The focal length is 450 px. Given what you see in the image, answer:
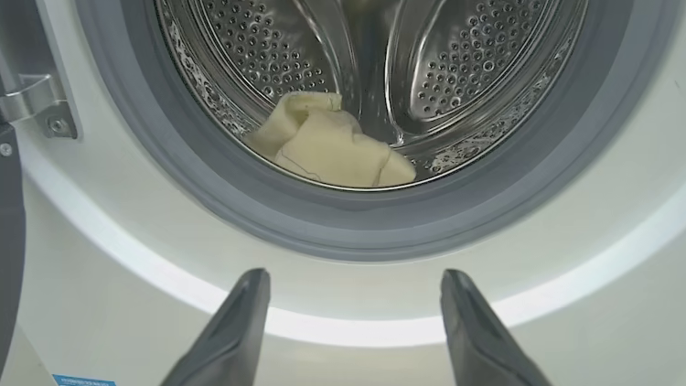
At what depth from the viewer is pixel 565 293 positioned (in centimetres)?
32.6

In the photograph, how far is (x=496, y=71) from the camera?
0.601m

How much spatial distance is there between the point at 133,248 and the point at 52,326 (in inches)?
4.97

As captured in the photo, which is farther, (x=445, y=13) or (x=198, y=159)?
(x=445, y=13)

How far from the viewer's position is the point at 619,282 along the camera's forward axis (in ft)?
1.016

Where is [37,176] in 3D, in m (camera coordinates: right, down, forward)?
(-0.205, -0.011, 0.300)

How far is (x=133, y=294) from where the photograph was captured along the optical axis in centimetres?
35.1

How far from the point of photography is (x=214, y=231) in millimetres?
338

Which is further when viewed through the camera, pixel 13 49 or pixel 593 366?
pixel 593 366

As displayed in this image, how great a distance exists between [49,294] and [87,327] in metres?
0.043

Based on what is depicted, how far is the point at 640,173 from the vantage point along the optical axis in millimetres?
284

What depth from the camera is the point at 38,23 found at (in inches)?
10.20

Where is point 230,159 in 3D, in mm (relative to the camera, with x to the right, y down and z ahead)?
(-84, -24, 335)

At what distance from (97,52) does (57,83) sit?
3.6cm

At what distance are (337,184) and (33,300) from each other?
275mm

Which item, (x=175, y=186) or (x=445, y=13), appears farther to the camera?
(x=445, y=13)

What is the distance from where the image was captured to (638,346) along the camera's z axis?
1.136 feet

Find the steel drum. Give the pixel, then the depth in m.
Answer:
[465, 34], 0.586 m
